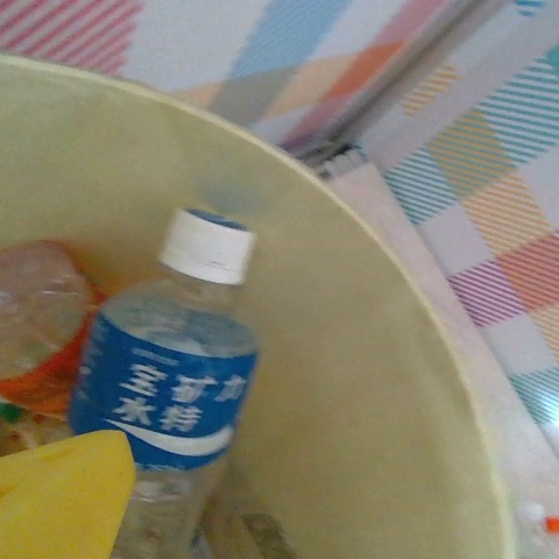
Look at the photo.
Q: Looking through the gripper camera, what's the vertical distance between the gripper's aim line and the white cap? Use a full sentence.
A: The vertical component of the white cap's offset from the gripper axis, in the wrist image, is 1.2 cm up.
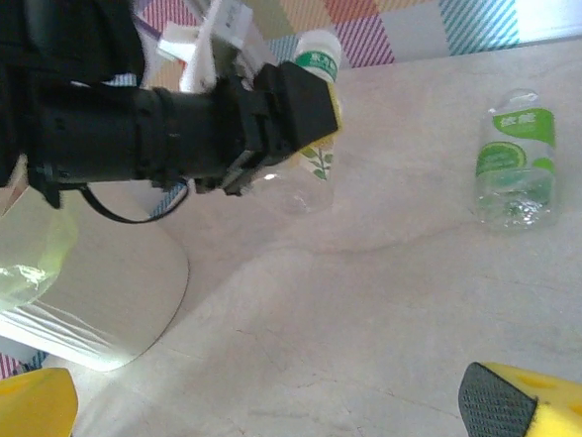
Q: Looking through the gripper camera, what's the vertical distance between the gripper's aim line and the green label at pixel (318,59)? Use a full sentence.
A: The vertical component of the green label at pixel (318,59)'s offset from the gripper axis, in the wrist image, is 6.5 cm up.
